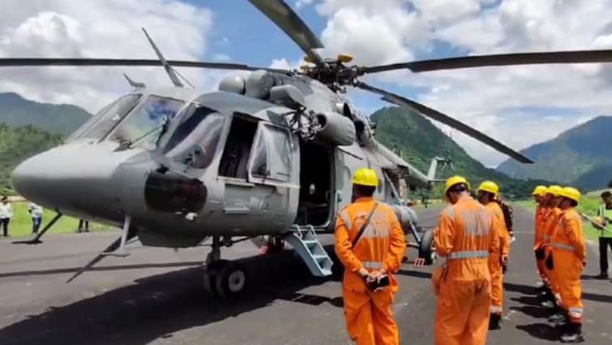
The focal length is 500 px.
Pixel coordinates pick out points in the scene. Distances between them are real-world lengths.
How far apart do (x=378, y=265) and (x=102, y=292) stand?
552 cm

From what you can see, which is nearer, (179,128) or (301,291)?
(179,128)

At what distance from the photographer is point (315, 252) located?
7.64m

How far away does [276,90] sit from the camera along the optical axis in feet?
25.9

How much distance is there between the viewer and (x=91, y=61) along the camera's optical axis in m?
7.82

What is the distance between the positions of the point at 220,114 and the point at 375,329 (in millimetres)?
3627

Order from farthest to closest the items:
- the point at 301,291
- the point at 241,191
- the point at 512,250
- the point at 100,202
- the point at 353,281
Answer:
the point at 512,250, the point at 301,291, the point at 241,191, the point at 100,202, the point at 353,281

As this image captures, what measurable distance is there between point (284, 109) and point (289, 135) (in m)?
0.48

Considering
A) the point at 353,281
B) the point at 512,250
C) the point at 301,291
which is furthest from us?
the point at 512,250

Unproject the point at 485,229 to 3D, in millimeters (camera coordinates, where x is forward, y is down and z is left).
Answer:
(4344, 494, -1558)

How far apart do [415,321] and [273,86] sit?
14.3 feet

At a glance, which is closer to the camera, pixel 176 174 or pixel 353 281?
pixel 353 281

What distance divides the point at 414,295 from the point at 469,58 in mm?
3758

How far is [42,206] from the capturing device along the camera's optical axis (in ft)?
19.2

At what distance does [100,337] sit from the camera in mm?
5668

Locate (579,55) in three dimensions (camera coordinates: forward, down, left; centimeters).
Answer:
(655, -153, -359)

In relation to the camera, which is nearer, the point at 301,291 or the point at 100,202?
the point at 100,202

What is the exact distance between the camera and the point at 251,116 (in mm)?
7160

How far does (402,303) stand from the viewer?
7453mm

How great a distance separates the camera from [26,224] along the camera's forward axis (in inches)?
981

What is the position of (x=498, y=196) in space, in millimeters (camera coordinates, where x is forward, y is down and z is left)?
(7957, 375, -3074)

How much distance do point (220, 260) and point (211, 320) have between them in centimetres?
117

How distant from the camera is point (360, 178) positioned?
4434 millimetres
